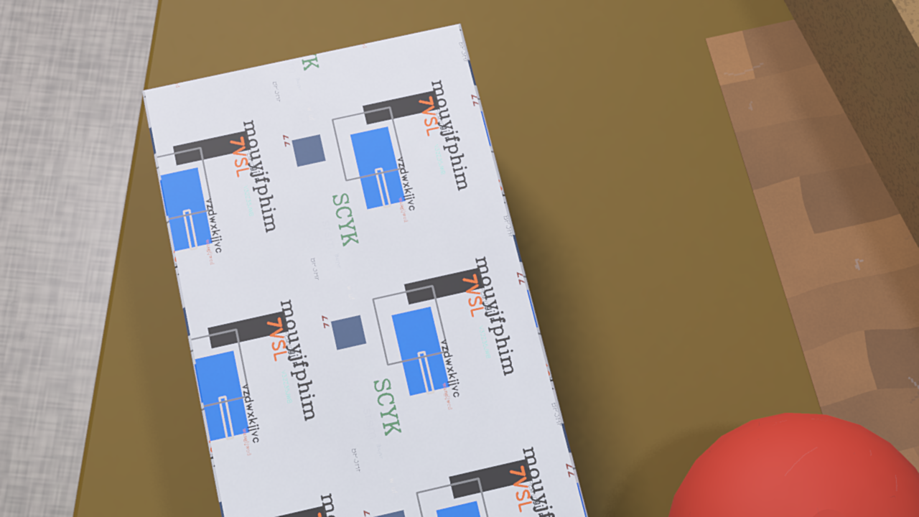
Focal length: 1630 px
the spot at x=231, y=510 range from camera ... 45.8 centimetres
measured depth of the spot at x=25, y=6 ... 163.7 centimetres
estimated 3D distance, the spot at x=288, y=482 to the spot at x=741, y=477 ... 12.8 centimetres
